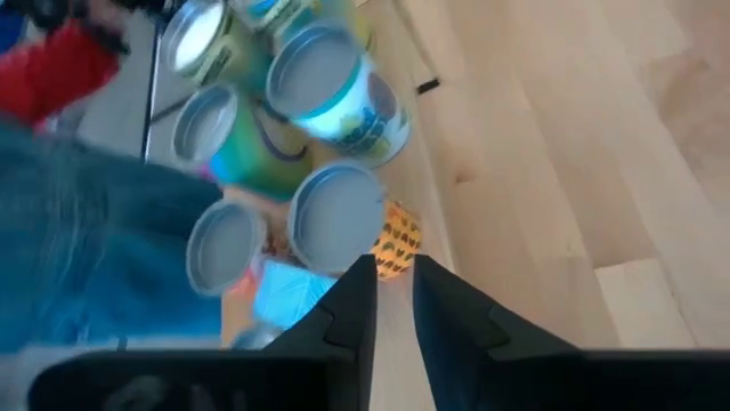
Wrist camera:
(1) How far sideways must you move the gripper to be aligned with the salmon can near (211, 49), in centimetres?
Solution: That's 11.9 centimetres left.
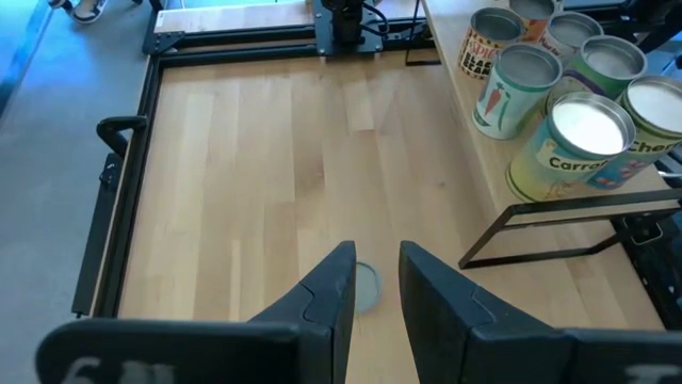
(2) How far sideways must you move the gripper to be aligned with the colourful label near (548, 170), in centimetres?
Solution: That's 17.8 centimetres right.
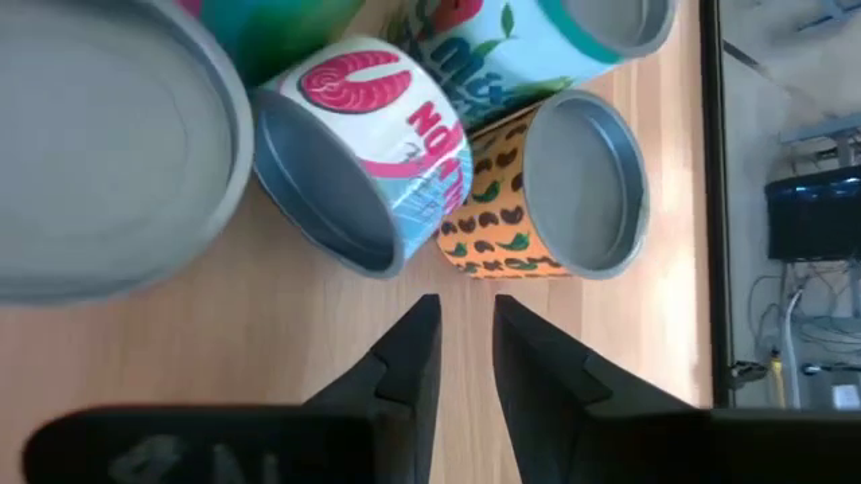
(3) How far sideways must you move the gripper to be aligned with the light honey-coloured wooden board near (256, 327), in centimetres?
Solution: That's 6.7 centimetres left.
